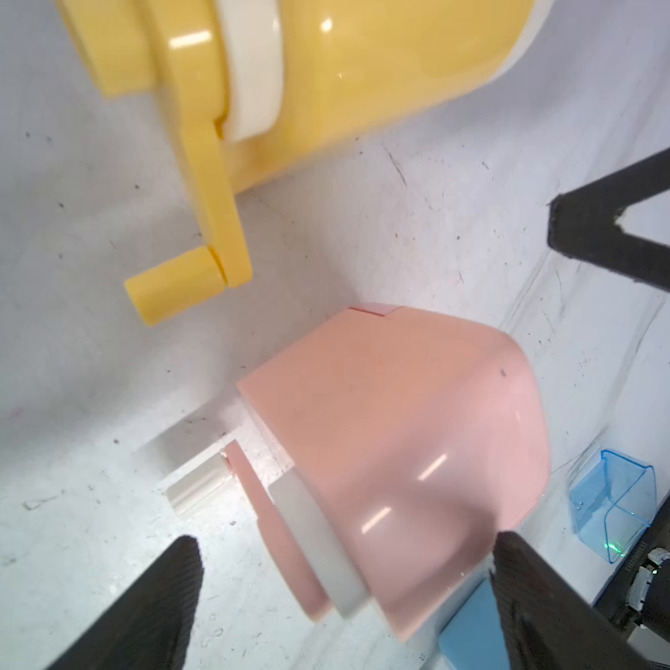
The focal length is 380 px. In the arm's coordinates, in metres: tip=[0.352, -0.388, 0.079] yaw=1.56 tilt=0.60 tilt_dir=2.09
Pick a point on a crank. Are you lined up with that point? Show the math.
Crank: pixel (197, 487)
Going straight down, the gripper lands at: (324, 547)
Gap right in the image ≈ -0.020 m
Gap up in the image ≈ -0.006 m, after correcting for the viewing angle (in raw pixels, the point is above the landing spot)
Image right, in the arm's axes = (cos(yaw), sin(yaw)) = (cos(1.56), sin(1.56)) = (0.011, 1.000)
Image up, in the arm's axes = (-sin(yaw), cos(yaw)) = (-1.000, 0.011)
Move = gap right × image right + gap up × image up = -0.020 × (0.011, 1.000) + (-0.006) × (-1.000, 0.011) = (0.006, -0.020) m
Goal = tip + move = (0.352, -0.388) + (0.006, -0.020) = (0.358, -0.408) m
Length of the move = √(0.006² + (-0.020)²) = 0.021 m
Lined up (within 0.02 m)? 0.021 ≥ 0.02, so no
